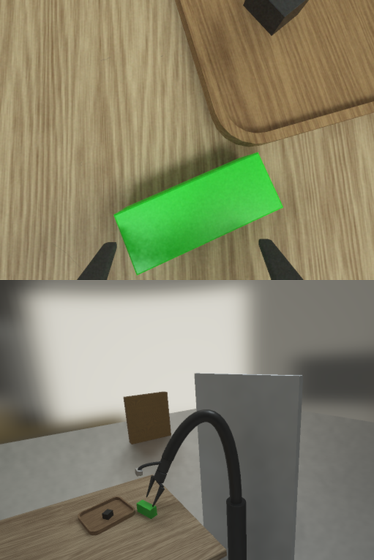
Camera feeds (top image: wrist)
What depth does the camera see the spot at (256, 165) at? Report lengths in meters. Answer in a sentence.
Along the camera's viewing axis, the spot at (256, 165) is 0.162 m out.
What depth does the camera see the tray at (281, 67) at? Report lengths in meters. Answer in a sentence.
Along the camera's viewing axis, the tray at (281, 67) is 0.217 m out.
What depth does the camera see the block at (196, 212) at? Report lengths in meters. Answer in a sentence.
Along the camera's viewing axis, the block at (196, 212) is 0.156 m out.
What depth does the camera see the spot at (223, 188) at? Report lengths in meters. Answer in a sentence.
Along the camera's viewing axis, the spot at (223, 188) is 0.159 m out.
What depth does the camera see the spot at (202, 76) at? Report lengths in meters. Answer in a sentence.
Along the camera's viewing axis, the spot at (202, 76) is 0.200 m out.
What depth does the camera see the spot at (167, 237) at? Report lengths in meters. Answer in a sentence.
Along the camera's viewing axis, the spot at (167, 237) is 0.153 m out.
